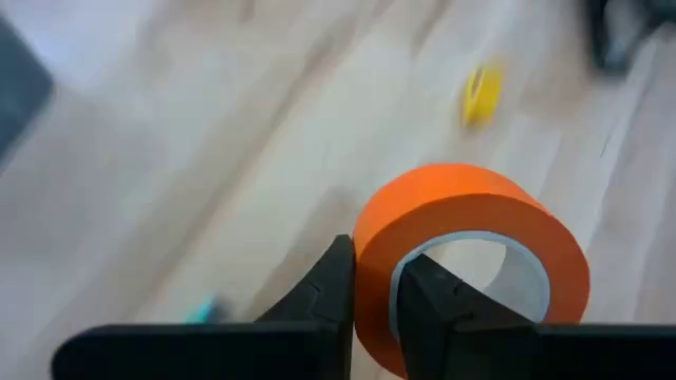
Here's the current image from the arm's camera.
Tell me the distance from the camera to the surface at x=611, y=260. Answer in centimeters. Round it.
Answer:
about 28 centimeters
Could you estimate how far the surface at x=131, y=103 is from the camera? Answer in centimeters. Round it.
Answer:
about 25 centimeters
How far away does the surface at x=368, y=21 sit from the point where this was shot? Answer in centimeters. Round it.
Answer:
about 30 centimeters
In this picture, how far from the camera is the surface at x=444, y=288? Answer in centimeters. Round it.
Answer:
about 7 centimeters
